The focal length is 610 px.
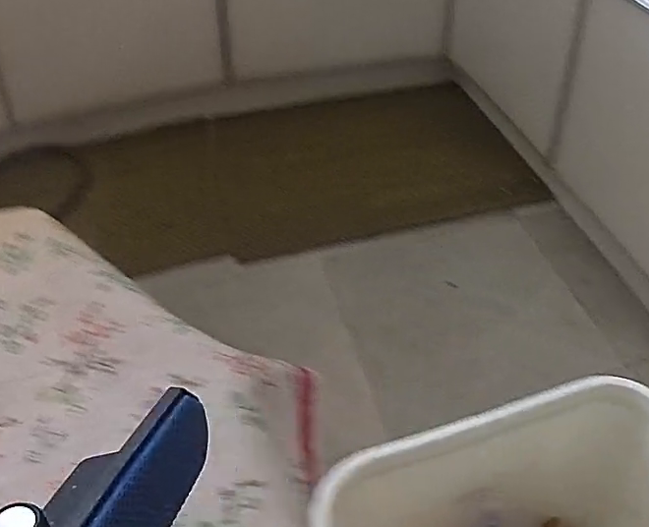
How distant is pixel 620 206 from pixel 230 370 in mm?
515

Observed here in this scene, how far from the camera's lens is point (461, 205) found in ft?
2.90

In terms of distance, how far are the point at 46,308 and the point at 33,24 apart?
65.4 cm

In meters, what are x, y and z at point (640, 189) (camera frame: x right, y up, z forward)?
(0.351, 0.082, 0.610)

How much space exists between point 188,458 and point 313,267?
0.70 m

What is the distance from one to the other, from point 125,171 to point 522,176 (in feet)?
2.17

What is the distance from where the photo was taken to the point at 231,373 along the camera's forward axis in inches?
14.85

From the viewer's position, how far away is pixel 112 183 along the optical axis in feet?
3.17

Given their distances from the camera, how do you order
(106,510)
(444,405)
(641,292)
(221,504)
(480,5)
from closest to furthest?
1. (106,510)
2. (221,504)
3. (444,405)
4. (641,292)
5. (480,5)

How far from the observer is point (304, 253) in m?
0.83

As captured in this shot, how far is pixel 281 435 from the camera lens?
365 millimetres

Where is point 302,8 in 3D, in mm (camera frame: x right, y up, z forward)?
(-50, 420, 950)

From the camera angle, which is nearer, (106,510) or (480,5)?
(106,510)

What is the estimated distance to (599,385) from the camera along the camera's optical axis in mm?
336

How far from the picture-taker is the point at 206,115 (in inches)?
41.85

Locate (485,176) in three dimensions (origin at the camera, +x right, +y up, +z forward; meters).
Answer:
(0.253, 0.138, 0.930)

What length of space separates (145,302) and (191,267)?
41.0 centimetres

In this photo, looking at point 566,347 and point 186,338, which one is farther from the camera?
point 566,347

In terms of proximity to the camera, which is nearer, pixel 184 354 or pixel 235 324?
pixel 184 354

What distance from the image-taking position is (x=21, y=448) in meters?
0.34

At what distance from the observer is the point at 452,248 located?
2.692ft

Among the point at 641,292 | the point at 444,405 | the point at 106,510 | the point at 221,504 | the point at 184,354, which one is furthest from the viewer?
the point at 641,292

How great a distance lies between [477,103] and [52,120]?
785mm
